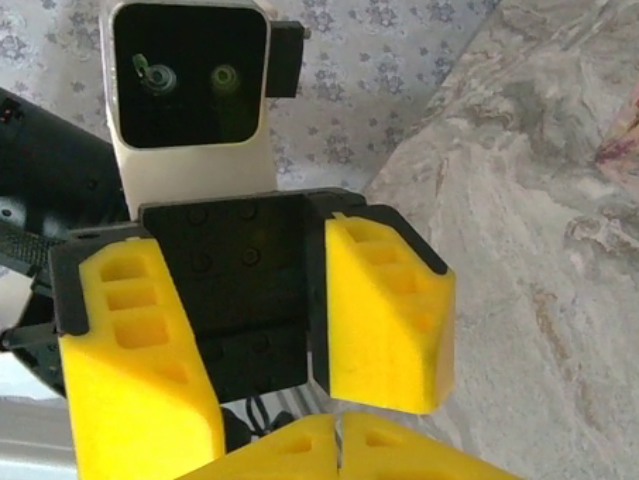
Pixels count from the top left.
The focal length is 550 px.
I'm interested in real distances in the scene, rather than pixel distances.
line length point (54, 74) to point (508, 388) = 54.9 centimetres.
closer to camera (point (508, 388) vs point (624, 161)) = Point (624, 161).
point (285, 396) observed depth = 61.8 centimetres.
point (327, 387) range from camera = 18.2 centimetres.
